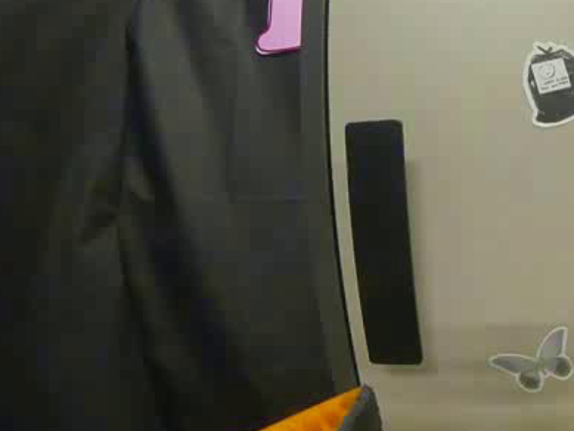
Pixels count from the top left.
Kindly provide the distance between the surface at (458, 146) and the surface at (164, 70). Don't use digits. eighty-nine centimetres
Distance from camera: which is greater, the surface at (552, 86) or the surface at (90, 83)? the surface at (90, 83)
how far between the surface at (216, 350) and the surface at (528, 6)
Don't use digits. eighty-five centimetres
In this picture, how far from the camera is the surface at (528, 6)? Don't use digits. nineteen centimetres
